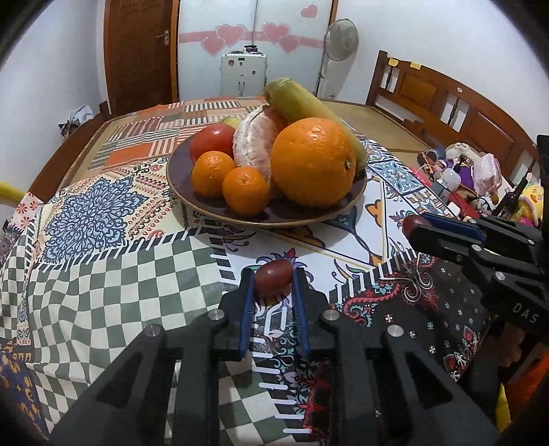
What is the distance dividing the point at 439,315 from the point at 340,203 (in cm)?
12.2

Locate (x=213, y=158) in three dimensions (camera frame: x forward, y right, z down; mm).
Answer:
(142, -44, -45)

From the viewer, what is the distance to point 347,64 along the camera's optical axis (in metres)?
1.477

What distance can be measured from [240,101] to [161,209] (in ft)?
3.516

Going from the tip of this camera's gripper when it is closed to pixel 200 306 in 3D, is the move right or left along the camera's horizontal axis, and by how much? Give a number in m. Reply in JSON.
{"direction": "left", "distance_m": 0.045}

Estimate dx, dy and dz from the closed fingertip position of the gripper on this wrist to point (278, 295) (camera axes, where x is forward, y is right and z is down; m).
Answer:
(-0.007, 0.002, 0.011)

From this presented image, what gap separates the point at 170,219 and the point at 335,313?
5.66 inches

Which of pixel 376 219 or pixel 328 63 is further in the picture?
pixel 328 63

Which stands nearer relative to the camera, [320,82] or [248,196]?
[248,196]

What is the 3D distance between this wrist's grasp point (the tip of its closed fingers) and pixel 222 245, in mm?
45

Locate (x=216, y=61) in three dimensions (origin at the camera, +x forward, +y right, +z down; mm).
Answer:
(1460, -532, -1448)

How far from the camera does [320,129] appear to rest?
0.125 meters

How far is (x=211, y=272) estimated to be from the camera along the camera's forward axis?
0.430ft

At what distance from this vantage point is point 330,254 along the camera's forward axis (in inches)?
5.88

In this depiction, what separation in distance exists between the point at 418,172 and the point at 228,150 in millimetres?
813

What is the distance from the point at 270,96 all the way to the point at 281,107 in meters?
0.015

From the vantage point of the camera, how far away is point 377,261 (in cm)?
14.7

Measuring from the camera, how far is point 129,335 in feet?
0.296

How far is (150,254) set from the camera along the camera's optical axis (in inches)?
5.29

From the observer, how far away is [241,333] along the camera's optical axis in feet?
0.241

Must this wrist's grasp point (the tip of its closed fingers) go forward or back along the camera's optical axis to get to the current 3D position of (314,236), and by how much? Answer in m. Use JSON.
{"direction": "forward", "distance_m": 0.030}

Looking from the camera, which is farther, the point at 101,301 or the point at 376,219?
the point at 376,219

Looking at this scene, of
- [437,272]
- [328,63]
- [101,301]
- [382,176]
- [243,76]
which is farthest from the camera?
[328,63]

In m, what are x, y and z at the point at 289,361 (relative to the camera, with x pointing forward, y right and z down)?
(0.094, 0.008, 0.075)

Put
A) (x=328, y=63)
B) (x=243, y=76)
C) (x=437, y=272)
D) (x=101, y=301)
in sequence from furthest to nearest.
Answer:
(x=328, y=63), (x=243, y=76), (x=437, y=272), (x=101, y=301)

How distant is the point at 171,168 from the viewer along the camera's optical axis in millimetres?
169

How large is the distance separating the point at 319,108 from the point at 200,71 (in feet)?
6.451
